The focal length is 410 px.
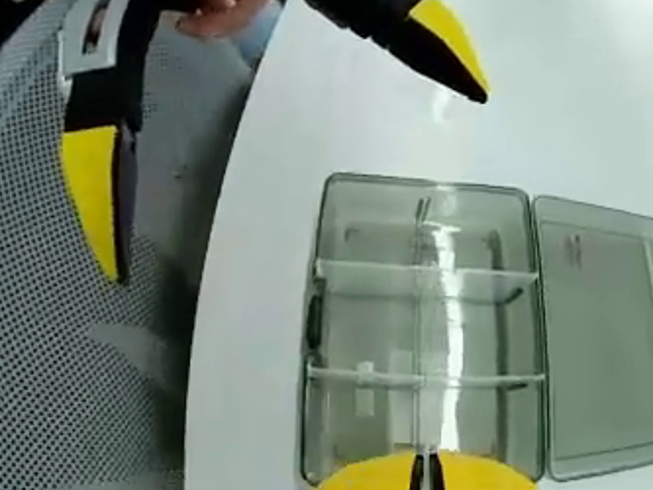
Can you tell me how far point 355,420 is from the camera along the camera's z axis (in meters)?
0.22

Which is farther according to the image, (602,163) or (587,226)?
(602,163)

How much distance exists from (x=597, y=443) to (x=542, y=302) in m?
0.09

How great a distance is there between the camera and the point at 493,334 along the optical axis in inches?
8.98

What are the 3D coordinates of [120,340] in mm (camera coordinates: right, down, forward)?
(-134, 57, 236)

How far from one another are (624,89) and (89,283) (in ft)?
1.56

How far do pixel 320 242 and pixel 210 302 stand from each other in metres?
0.09

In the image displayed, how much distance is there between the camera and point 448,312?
23.6 centimetres

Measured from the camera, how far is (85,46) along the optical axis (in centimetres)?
12.0

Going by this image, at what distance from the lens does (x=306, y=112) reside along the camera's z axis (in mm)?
307

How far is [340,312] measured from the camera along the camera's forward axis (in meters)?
0.24

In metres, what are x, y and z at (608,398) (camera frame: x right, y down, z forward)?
(0.160, 0.090, 0.186)

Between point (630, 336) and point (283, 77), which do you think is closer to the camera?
point (630, 336)

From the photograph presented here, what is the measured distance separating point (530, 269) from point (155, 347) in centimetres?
24.0

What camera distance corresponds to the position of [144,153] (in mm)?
257

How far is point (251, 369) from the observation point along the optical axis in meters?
0.23

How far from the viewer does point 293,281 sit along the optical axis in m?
0.25

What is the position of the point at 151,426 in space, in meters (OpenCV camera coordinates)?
(-0.122, 0.117, 0.242)

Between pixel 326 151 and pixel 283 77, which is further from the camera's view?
pixel 283 77

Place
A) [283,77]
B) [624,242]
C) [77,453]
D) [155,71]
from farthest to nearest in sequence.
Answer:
[283,77], [155,71], [624,242], [77,453]

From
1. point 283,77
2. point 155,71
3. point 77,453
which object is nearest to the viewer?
point 77,453

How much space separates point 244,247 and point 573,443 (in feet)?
0.75

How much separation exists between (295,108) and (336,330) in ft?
0.57
